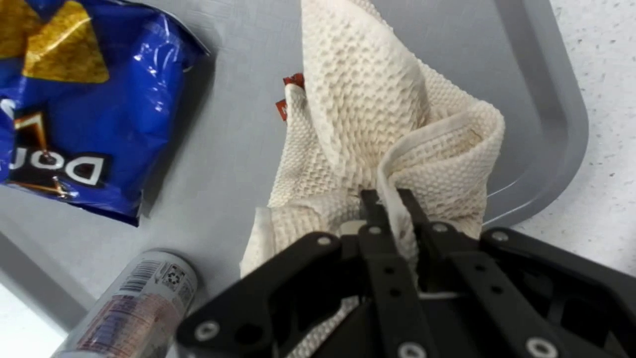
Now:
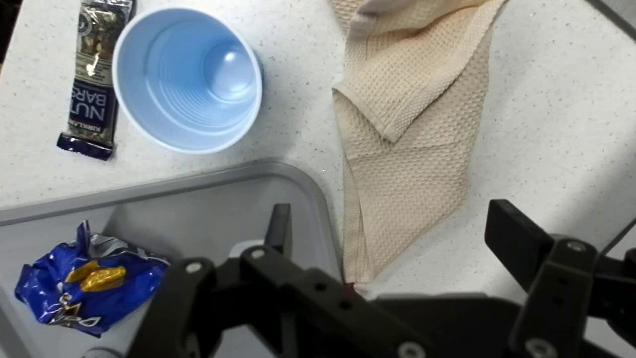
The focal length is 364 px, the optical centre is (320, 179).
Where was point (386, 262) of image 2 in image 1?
out of view
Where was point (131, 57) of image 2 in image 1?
out of view
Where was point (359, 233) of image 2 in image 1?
out of view
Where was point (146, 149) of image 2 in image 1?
out of view
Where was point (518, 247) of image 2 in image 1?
on the gripper
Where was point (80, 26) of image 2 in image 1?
out of view
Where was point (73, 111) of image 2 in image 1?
out of view
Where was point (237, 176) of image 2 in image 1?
out of view
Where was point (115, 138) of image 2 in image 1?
out of view
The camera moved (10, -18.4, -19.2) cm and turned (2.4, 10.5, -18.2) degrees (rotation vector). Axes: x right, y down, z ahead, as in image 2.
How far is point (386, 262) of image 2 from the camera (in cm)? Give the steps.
Match in image 1: out of view, so can't triangulate
Estimated depth ≈ 39.3 cm
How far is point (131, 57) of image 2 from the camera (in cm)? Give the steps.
Match in image 1: out of view, so can't triangulate
Estimated depth ≈ 23.7 cm
